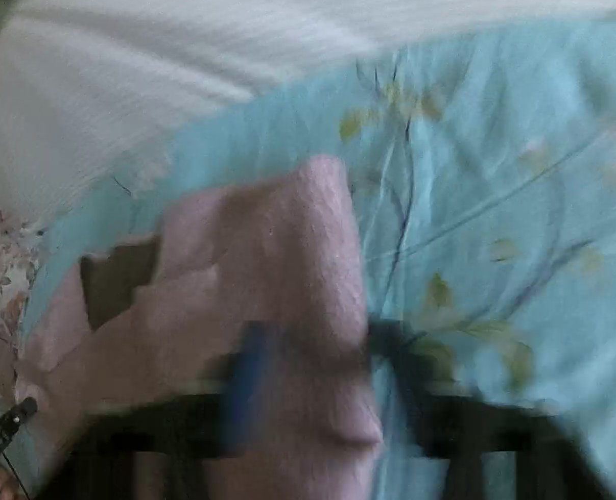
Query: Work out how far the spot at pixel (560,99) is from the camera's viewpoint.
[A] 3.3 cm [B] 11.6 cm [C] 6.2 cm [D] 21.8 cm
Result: [B]
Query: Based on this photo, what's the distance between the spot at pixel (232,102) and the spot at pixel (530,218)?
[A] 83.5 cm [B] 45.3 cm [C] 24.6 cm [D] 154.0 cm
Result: [C]
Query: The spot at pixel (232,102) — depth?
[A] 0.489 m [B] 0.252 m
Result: [B]
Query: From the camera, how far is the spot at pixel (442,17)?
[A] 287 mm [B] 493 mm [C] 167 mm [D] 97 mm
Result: [C]
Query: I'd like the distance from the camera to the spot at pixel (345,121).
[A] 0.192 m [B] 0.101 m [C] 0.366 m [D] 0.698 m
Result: [A]
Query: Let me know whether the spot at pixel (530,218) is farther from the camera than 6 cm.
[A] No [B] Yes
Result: [B]
